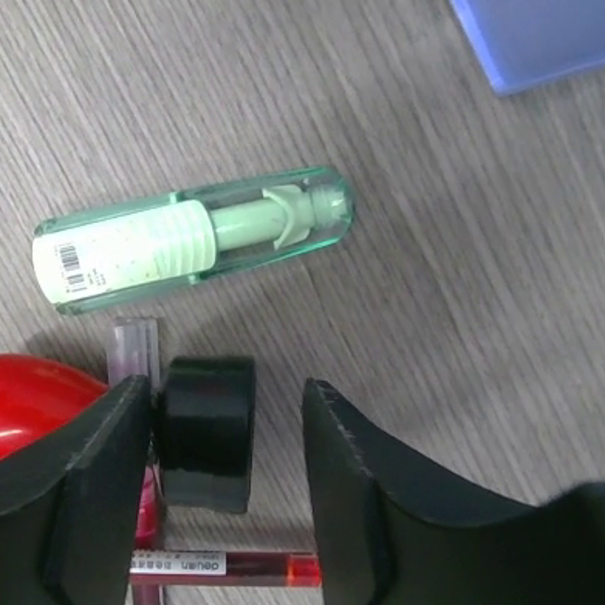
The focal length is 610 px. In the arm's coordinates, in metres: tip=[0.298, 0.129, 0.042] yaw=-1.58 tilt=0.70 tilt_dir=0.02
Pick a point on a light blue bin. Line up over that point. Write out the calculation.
Light blue bin: at (546, 16)
Spot straight below the gripper: (223, 394)
Gap right in the picture ≈ 0.065 m
Gap up in the picture ≈ 0.084 m
Picture right, in the arm's axes = (cos(yaw), sin(yaw)) = (cos(-1.58), sin(-1.58)) = (-0.009, -1.000)
Picture up, in the arm's axes = (-sin(yaw), cos(yaw)) = (1.000, -0.009)
Move = gap right × picture right + gap up × picture up = 0.065 × (-0.009, -1.000) + 0.084 × (1.000, -0.009) = (0.083, -0.066) m
New position = tip + move = (0.298, 0.129) + (0.083, -0.066) = (0.381, 0.063) m
Length of the move = √(0.083² + (-0.066)²) = 0.106 m
Lined up before the move (within 0.02 m)? 0.106 ≥ 0.02, so no
